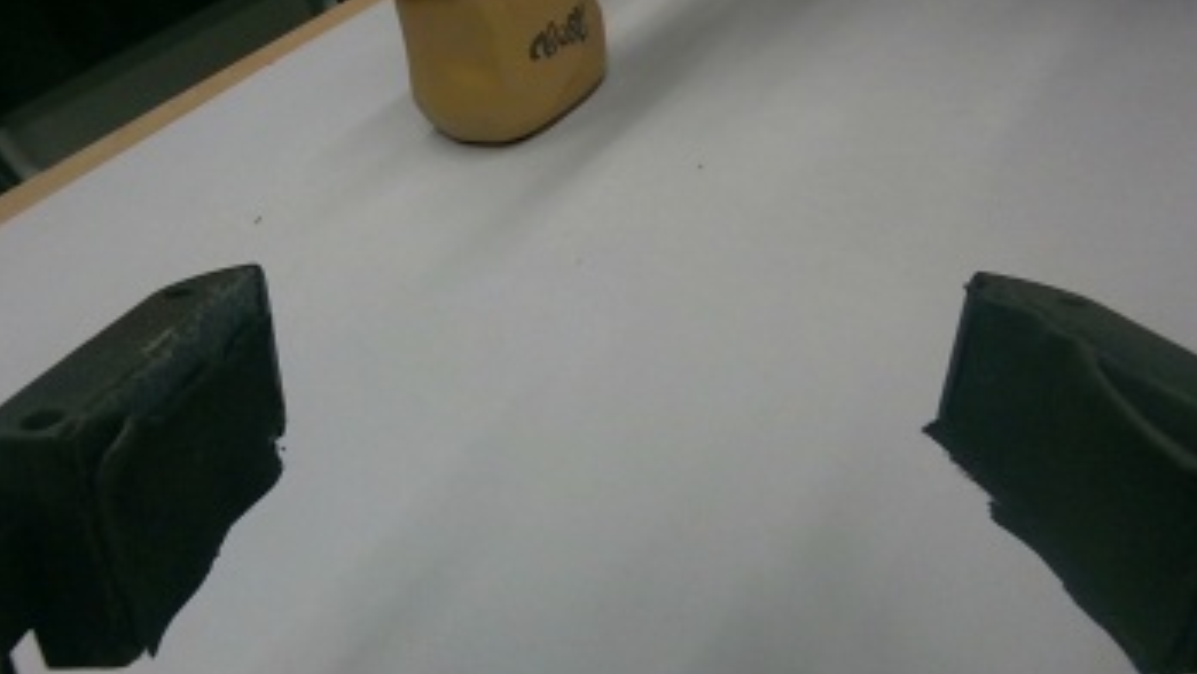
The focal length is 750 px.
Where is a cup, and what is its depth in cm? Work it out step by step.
Pixel: (500, 32)
Edges: (408, 41), (597, 3)
Apparent span = √((597 - 408)² + (41 - 3)²) = 193 px
True span ≈ 7.6 cm
Depth = focal length · true span / apparent span = 750 · 7.6 / 193 = 29.5 cm
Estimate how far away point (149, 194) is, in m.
0.34
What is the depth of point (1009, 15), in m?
0.29
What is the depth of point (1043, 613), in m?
0.13
